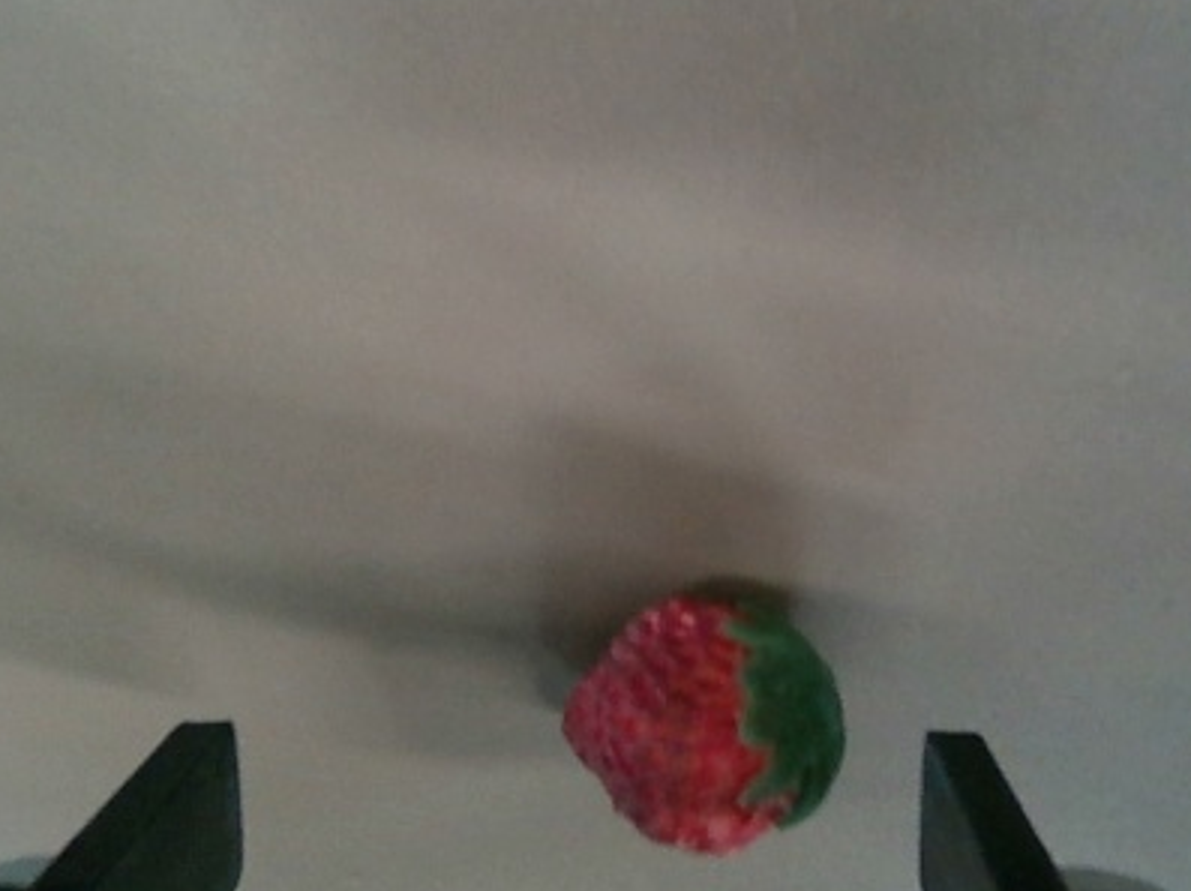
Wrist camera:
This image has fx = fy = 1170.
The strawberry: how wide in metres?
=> 0.032 m.
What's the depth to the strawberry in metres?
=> 0.145 m.
